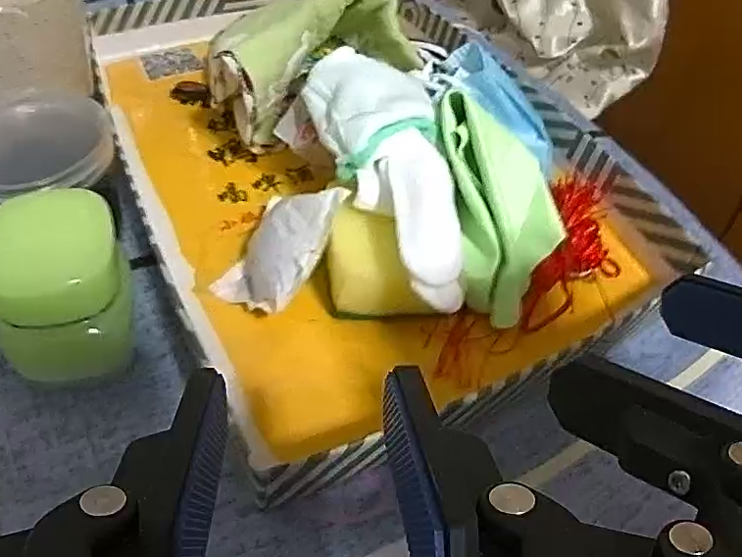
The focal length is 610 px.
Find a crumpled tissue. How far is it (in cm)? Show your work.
Position in the image: (277, 245)
Endpoints: (244, 307), (322, 190)
Span in the image = √((322 - 244)² + (307 - 190)²) = 141 px
Actual span ≈ 5.6 cm
Depth = focal length · actual span / span in the image = 610 · 5.6 / 141 = 24.2 cm
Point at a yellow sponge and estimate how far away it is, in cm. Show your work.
Position in the image: (371, 270)
Endpoints: (337, 211), (387, 316)
Span in the image = √((387 - 337)² + (316 - 211)²) = 116 px
Actual span ≈ 4.6 cm
Depth = focal length · actual span / span in the image = 610 · 4.6 / 116 = 24.2 cm
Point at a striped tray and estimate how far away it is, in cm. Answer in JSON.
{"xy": [655, 211], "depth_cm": 26.5}
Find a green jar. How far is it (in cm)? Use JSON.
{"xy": [57, 284], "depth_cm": 17.6}
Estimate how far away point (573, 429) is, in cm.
11.6
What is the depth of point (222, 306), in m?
0.244
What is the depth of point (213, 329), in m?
0.236
